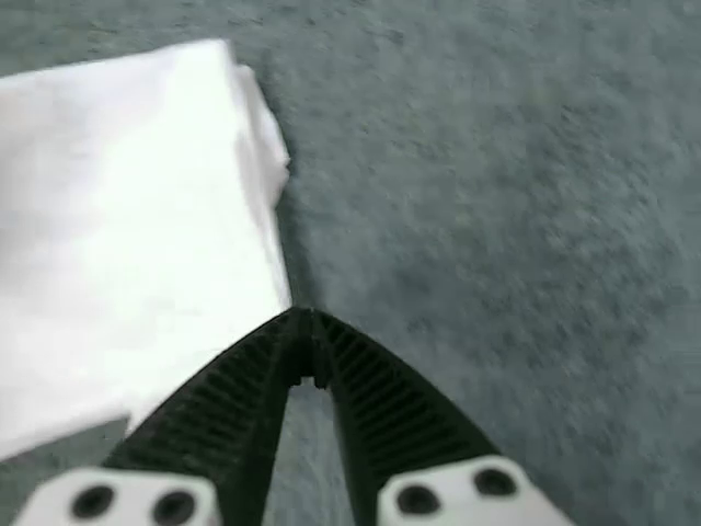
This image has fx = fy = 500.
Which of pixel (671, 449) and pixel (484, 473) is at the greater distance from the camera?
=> That would be pixel (671, 449).
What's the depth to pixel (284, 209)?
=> Estimated at 0.220 meters.
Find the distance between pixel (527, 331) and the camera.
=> Around 0.221 meters.
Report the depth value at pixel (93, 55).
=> Estimated at 0.224 meters.
